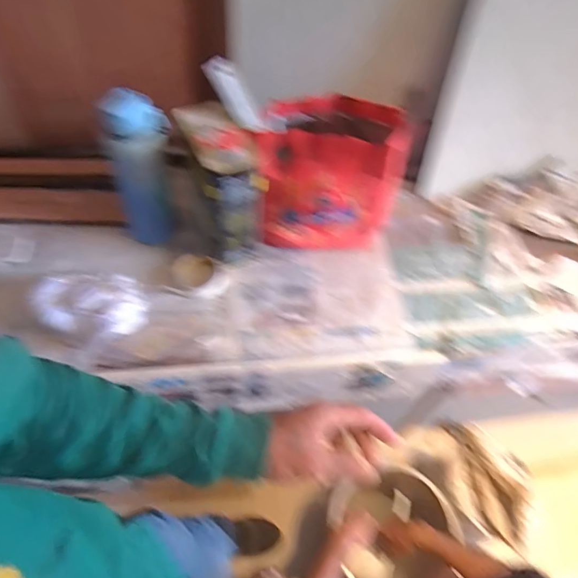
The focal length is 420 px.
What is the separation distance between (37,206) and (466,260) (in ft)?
3.074

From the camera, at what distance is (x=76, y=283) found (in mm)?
771

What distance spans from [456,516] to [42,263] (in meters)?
1.165

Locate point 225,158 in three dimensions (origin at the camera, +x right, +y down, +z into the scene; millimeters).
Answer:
(-101, -209, 669)

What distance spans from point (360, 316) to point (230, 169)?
36.5 centimetres

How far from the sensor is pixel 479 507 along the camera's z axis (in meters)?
1.097

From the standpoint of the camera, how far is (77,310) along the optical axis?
72.1 centimetres

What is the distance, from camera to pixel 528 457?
1606mm

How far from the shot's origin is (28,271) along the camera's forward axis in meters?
0.810

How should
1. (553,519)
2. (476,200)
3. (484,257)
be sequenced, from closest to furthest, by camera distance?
(484,257) < (476,200) < (553,519)

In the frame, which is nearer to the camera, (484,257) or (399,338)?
(399,338)

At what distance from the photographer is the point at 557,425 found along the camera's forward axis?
1.595 meters

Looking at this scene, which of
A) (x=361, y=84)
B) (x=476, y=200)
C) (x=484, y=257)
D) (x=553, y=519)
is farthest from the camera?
(x=553, y=519)

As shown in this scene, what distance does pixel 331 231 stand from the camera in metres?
0.883

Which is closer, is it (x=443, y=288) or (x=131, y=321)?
(x=131, y=321)

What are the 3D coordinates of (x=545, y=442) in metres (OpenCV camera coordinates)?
(0.953, 0.569, 1.595)

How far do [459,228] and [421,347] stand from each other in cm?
32.5

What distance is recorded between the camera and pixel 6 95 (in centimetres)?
94.6

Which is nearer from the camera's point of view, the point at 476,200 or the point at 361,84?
the point at 476,200

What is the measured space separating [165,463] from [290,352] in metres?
0.410

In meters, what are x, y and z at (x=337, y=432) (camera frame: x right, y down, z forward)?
(0.050, 0.150, 0.443)

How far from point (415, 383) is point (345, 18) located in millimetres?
944

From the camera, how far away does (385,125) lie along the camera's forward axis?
0.838 metres
